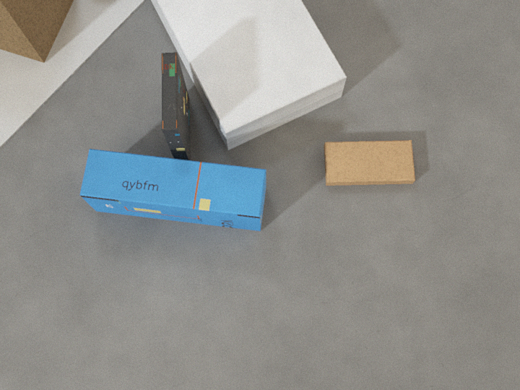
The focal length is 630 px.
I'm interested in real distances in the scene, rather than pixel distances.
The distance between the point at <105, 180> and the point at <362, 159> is 164mm.
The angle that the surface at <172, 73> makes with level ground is 3°.
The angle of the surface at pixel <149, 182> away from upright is 90°.
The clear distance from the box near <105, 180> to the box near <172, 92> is 7mm.
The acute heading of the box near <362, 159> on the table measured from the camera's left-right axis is 1°.
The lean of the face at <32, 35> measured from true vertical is 0°.
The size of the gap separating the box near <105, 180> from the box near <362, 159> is 39mm.
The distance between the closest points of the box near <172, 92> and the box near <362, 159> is 89mm.
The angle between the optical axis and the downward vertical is 16°.
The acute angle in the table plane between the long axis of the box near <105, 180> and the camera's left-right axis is 7°.
